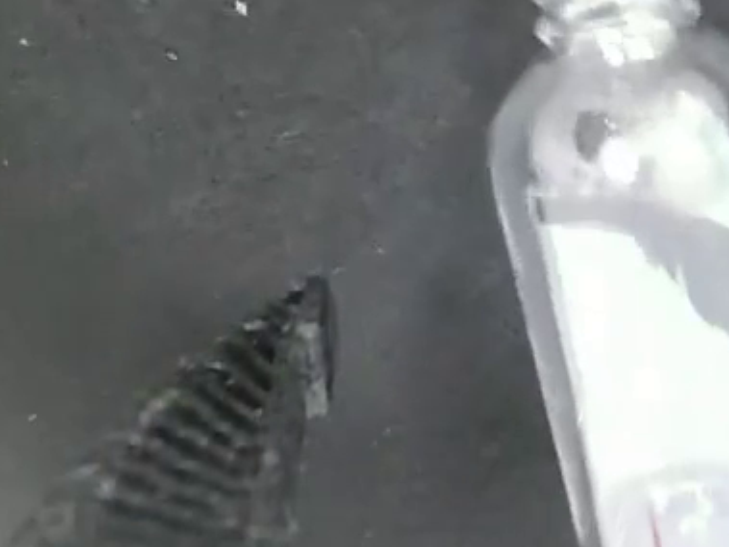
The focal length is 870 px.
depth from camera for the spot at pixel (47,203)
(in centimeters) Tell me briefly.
Close to 15.3cm.

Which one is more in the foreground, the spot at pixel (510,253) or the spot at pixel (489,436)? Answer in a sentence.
The spot at pixel (510,253) is nearer the lens.

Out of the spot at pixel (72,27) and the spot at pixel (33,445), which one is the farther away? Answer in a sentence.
The spot at pixel (33,445) is further away.

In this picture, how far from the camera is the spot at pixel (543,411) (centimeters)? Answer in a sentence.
It's 17.4cm away.

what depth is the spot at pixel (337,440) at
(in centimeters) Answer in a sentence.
I'd say 18.0cm.

